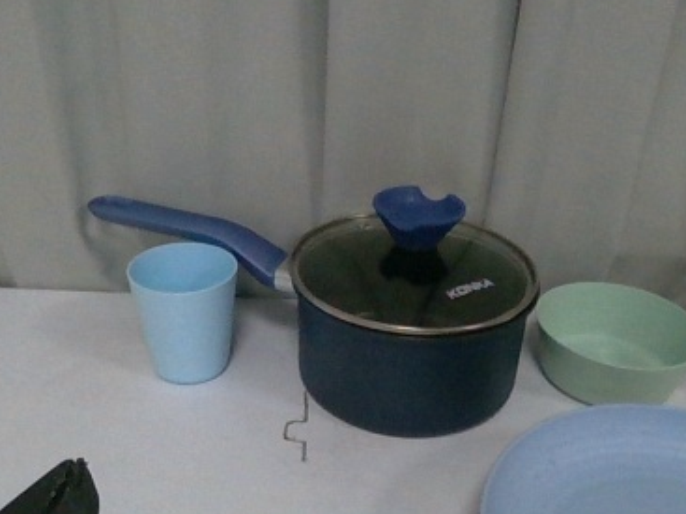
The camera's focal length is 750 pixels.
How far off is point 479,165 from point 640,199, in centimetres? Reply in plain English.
The distance is about 14 cm.
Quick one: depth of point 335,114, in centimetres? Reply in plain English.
54 cm from the camera.
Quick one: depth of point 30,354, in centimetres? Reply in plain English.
Roughly 57 cm from the viewpoint.
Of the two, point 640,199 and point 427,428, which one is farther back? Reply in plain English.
Point 640,199 lies farther out.
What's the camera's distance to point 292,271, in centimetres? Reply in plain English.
Close to 51 cm.
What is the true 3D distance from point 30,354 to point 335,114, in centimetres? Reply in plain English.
It comes to 30 cm.
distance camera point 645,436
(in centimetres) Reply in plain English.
Roughly 47 cm.
